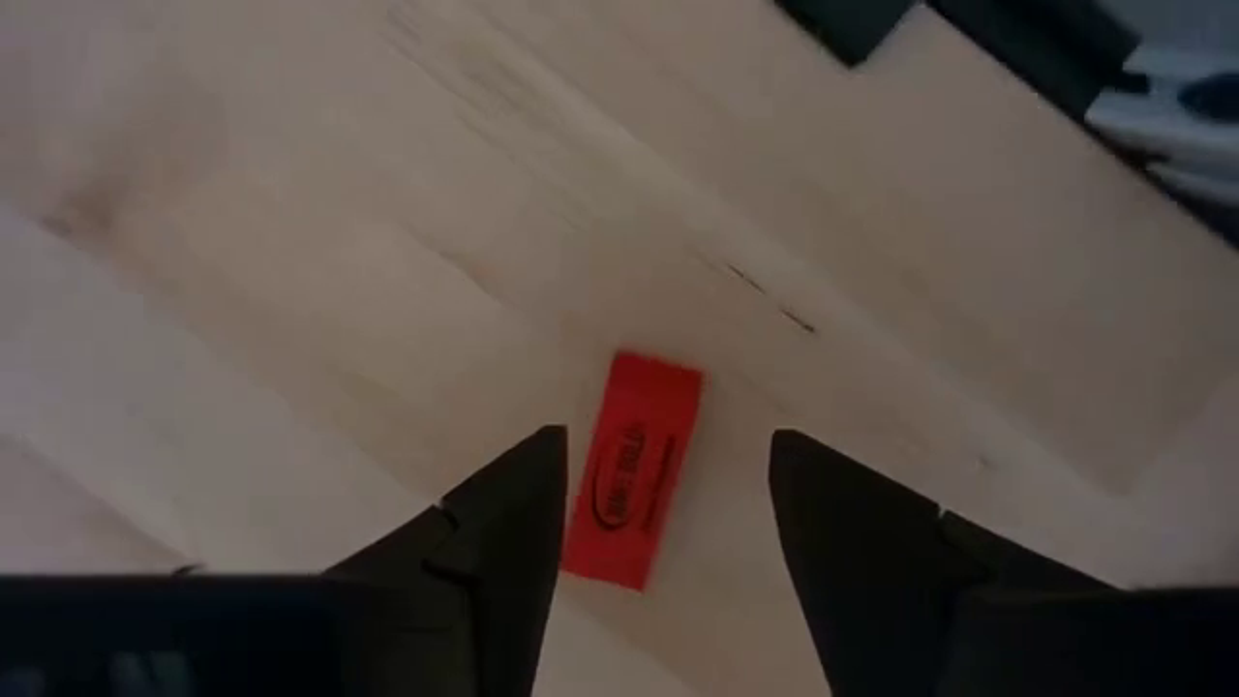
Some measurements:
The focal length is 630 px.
[INFO] the tiny red eraser - width: 2.0 cm
[INFO] the tiny red eraser real-world length: 5.1 cm
[INFO] measured depth of the tiny red eraser: 13.8 cm
